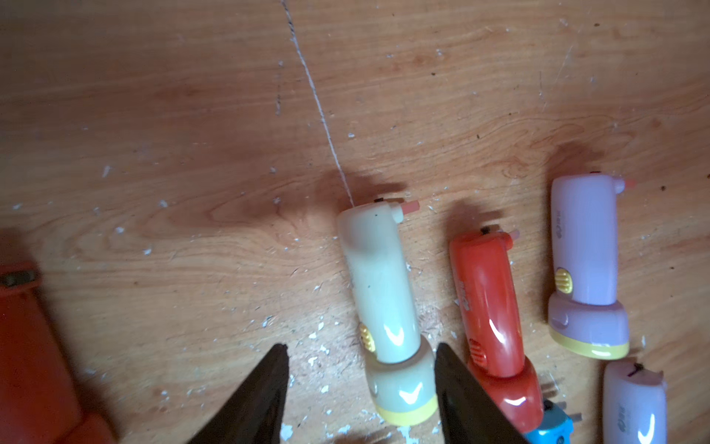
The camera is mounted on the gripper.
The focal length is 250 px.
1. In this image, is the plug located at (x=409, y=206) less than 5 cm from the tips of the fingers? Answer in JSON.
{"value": false}
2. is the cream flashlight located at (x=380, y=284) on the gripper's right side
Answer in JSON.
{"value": true}
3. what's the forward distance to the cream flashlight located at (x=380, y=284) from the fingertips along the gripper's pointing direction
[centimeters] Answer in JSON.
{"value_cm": 5.0}
